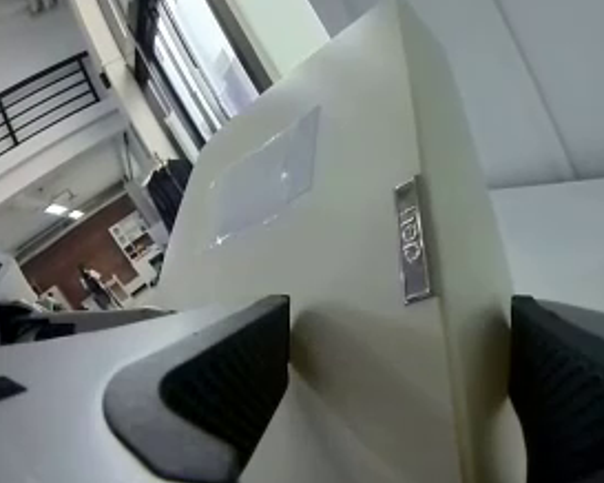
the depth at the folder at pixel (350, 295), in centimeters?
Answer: 11.4 centimeters
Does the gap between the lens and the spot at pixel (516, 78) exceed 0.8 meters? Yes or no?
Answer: No
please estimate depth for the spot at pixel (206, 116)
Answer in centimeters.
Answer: 245.9 centimeters
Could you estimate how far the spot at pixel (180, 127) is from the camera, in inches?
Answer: 132.2 inches
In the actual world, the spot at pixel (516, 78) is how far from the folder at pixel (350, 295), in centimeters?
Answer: 53.3 centimeters
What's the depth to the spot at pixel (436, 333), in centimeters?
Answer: 9.1 centimeters
